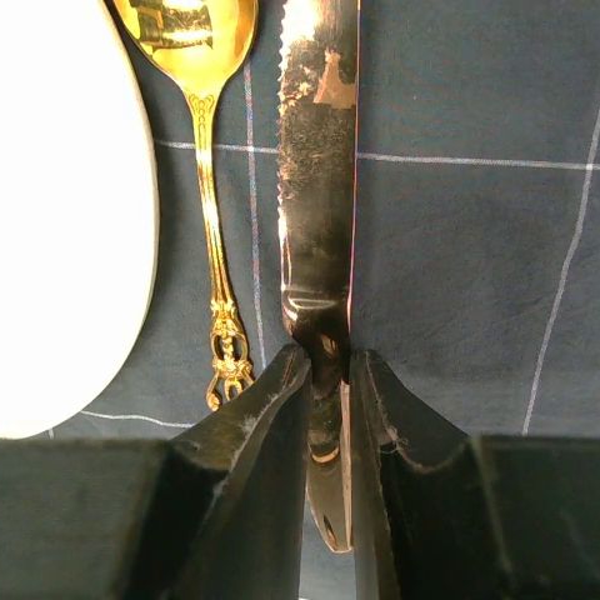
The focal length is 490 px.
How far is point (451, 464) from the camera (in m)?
0.04
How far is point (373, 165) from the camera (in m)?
0.13
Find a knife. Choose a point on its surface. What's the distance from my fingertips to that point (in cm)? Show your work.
Where the fingertips would meet: pixel (331, 357), depth ≈ 14.9 cm
Knife: pixel (319, 28), depth ≈ 11.0 cm
Forward = object depth − fingertip depth = 11.0 − 14.9 = -3.9 cm
Right of the fingertips ≈ -0.2 cm
Down from the fingertips ≈ -7.9 cm
Total distance = √(forward² + right² + down²) = √((-3.9)² + (-0.2)² + (-7.9)²) = 8.8 cm
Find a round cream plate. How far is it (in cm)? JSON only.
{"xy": [51, 205], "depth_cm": 13.8}
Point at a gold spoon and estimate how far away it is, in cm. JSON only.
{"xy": [199, 40], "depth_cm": 11.0}
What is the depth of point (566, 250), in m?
0.13
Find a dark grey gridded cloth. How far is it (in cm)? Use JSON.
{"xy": [549, 278], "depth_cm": 13.7}
